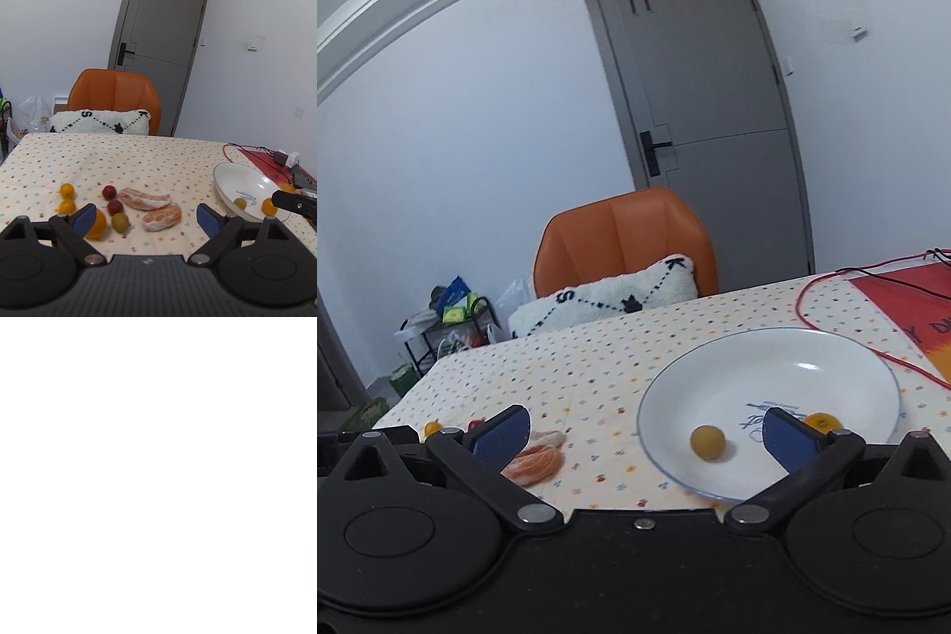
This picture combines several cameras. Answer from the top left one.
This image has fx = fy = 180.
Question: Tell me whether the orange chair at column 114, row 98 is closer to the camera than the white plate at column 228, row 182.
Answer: no

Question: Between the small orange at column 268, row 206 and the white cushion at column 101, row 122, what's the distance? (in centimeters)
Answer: Roughly 69.8 centimeters.

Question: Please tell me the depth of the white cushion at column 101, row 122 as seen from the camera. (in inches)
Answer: It's roughly 29.7 inches from the lens.

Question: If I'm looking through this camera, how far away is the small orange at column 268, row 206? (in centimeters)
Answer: Somewhere near 32.2 centimeters.

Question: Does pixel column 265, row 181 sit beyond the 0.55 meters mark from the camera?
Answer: no

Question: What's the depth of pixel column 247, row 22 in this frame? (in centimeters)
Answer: The depth is 100.2 centimeters.

